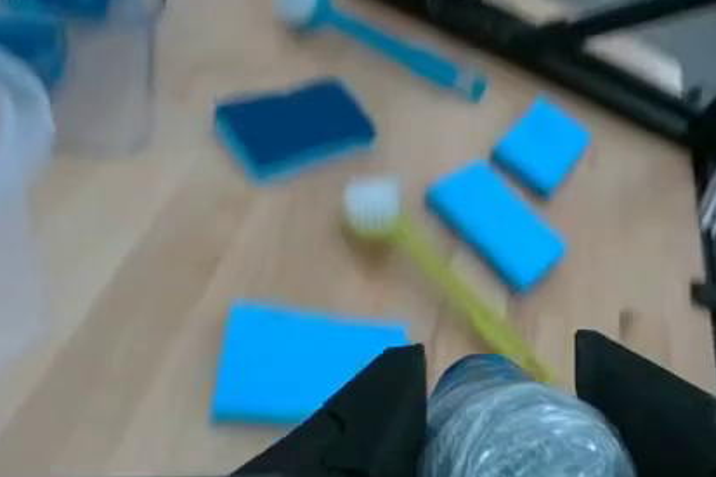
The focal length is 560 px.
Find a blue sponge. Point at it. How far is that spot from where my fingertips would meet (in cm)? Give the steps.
Where the fingertips would meet: pixel (495, 353), depth: about 11.0 cm
Blue sponge: pixel (475, 203), depth: about 42.3 cm
Ahead = object depth - fingertip depth = 42.3 - 11.0 = 31.3 cm
Right of the fingertips: about 1.4 cm
Down from the fingertips: about -5.8 cm
Straight-line distance = sqrt(ahead^2 + right^2 + down^2) = sqrt(31.3^2 + 1.4^2 + (-5.8)^2) = 31.9 cm
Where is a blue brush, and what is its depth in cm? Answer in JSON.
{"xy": [305, 9], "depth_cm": 46.3}
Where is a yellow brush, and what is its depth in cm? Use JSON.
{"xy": [378, 222], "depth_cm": 36.5}
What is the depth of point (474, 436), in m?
0.08
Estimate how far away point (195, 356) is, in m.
0.30
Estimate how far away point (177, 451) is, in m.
0.27
